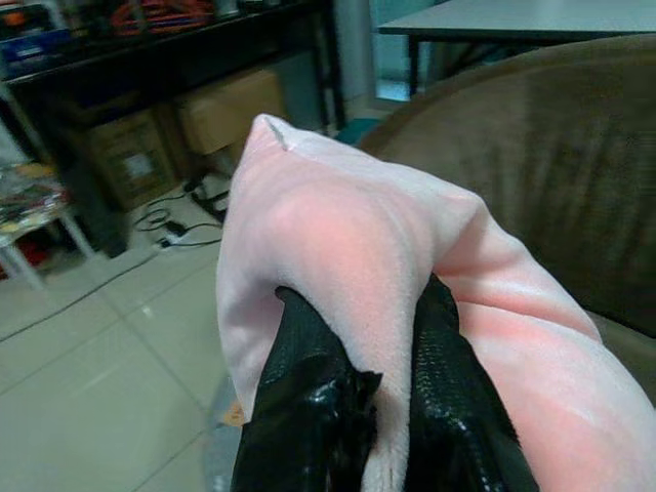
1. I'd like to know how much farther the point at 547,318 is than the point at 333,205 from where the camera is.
4.4 cm
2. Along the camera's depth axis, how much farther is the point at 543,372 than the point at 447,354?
3.8 cm
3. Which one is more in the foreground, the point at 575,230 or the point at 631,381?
The point at 631,381
